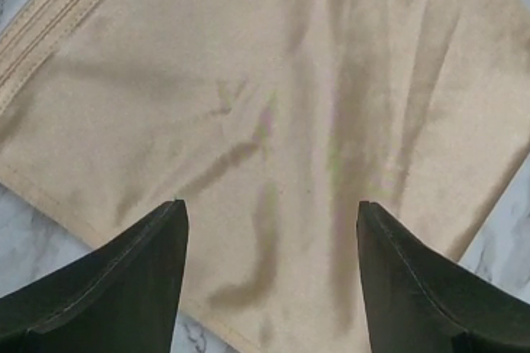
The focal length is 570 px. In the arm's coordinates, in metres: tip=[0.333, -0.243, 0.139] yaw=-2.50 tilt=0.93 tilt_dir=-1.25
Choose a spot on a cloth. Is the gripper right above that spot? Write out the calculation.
Cloth: pixel (283, 41)
Spot straight below the gripper: (176, 182)
Error right in the picture ≈ 0.052 m
Error up in the picture ≈ 0.067 m
Picture right, in the arm's axes = (cos(yaw), sin(yaw)) = (cos(-2.50), sin(-2.50)) = (-0.801, -0.598)
Picture up, in the arm's axes = (-sin(yaw), cos(yaw)) = (0.598, -0.801)
Move = error right × picture right + error up × picture up = 0.052 × (-0.801, -0.598) + 0.067 × (0.598, -0.801) = (-0.002, -0.085) m
New position = tip + move = (0.333, -0.243) + (-0.002, -0.085) = (0.331, -0.328) m
Distance to move = √((-0.002)² + (-0.085)²) = 0.085 m
Lined up (within 0.02 m)? 0.085 ≥ 0.02, so no
